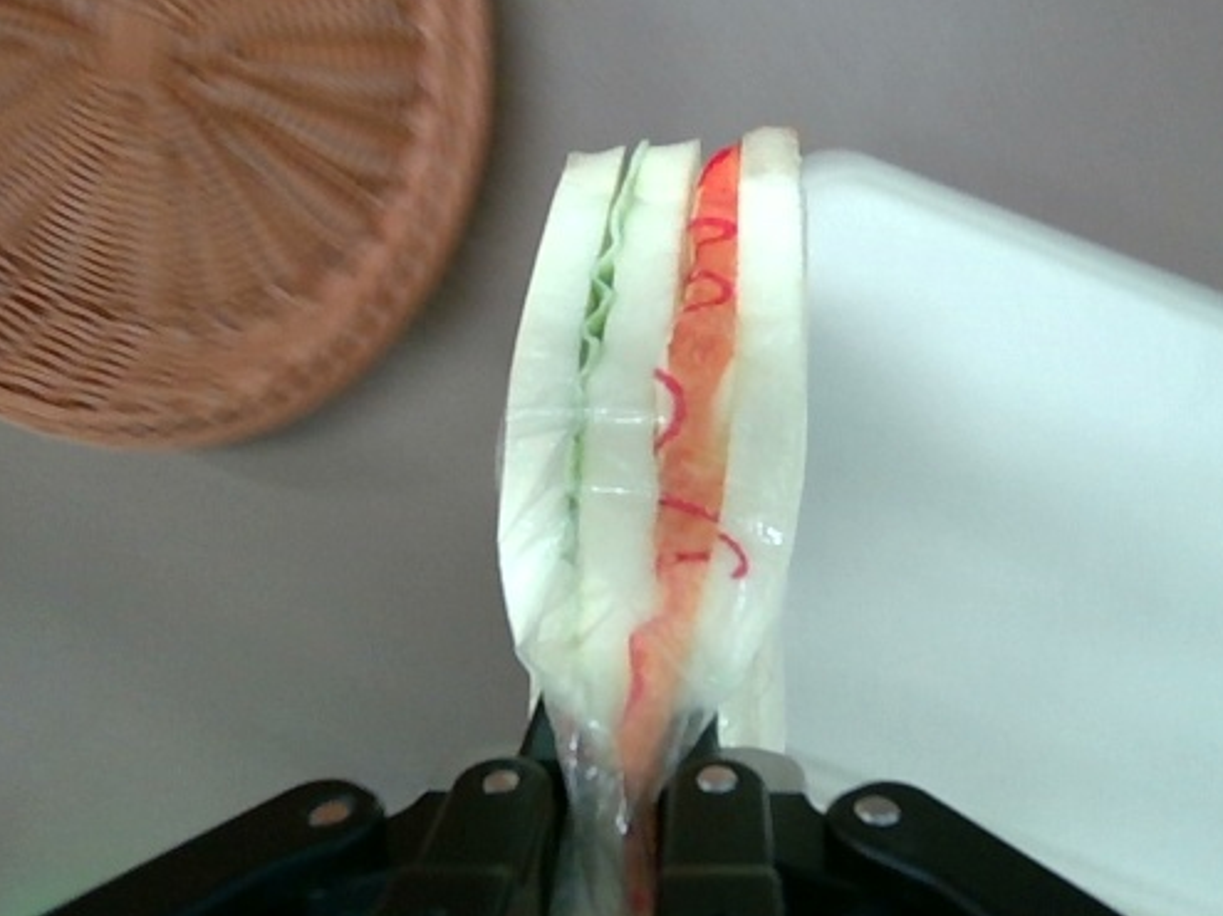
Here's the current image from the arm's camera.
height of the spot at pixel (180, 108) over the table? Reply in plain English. Relative to the table, the height of the spot at pixel (180, 108) is 16 mm.
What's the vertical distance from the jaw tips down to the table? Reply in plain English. The tool tip's height over the table is 237 mm.
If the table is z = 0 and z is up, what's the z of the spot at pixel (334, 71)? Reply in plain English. Measured up from the table, the spot at pixel (334, 71) is at 16 mm.
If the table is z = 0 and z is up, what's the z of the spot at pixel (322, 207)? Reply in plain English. Measured up from the table, the spot at pixel (322, 207) is at 16 mm.
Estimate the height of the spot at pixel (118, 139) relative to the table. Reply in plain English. Measured up from the table, the spot at pixel (118, 139) is at 16 mm.
